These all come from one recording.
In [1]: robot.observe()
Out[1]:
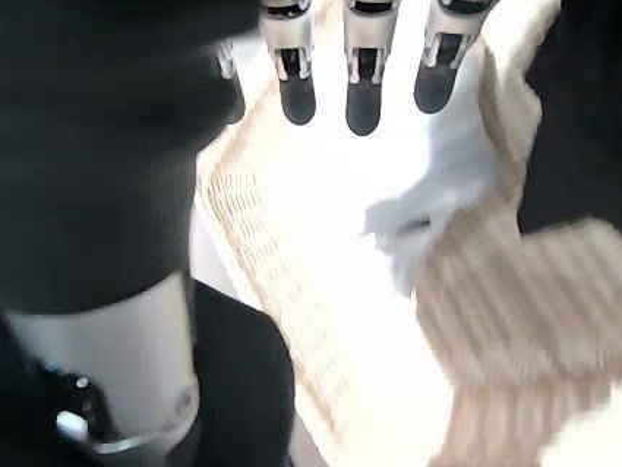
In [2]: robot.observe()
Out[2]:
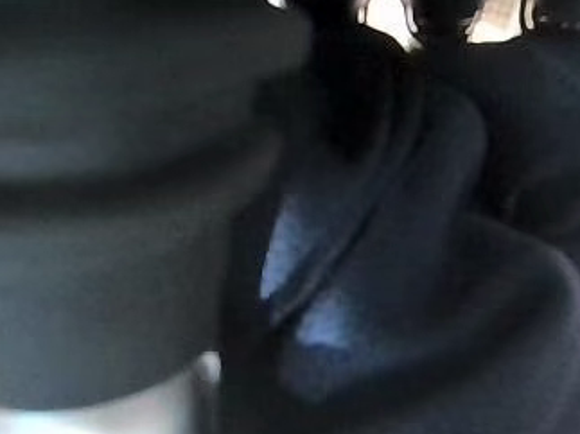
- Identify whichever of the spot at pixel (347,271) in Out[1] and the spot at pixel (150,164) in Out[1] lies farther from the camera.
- Probably the spot at pixel (347,271) in Out[1].
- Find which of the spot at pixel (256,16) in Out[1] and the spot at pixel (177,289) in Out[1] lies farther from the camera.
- I think the spot at pixel (177,289) in Out[1].
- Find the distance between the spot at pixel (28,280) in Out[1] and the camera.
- Approximately 7.7 cm.
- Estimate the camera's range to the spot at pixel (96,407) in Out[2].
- Its depth is about 7.4 cm.
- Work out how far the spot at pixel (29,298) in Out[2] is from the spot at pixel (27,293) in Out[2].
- roughly 0.1 cm
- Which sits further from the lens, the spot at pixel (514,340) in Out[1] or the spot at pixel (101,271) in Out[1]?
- The spot at pixel (514,340) in Out[1] is the more distant one.
